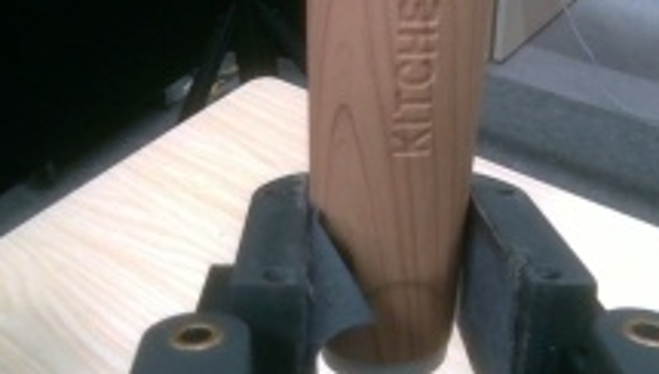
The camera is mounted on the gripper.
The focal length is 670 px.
- distance from camera to the spot at (332,84): 0.09 m
- distance from camera to the spot at (632,206): 1.59 m
- distance from camera to the spot at (614,148): 1.75 m
- distance from camera to the spot at (213,197): 0.58 m
- distance from camera to the spot at (7,53): 1.17 m
- distance from camera to the spot at (534,26): 2.16 m
- estimated 3D distance, the spot at (534,26) to the spot at (608,78): 0.30 m
